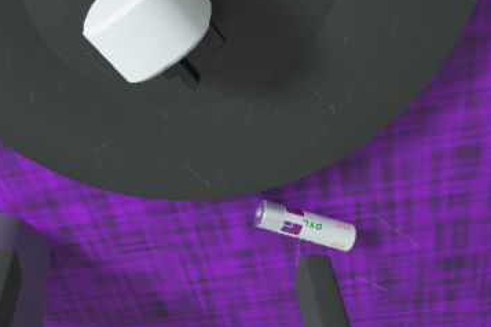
The charger @ [153, 21] closer than 170 mm to the fingertips? Yes or no?
Answer: yes
how far left or right do the fingers have to go to be in line with the battery @ [304, 226]
Answer: right: 71 mm
What's the z-distance of the spot at pixel [405, 98] from the camera?
Answer: 232 mm
Relative to the gripper, how far over to the left or right is the spot at pixel [405, 98]?
Answer: right: 100 mm
What's the along-axis gap between the gripper tips and the battery @ [304, 226]?
Answer: 102 mm
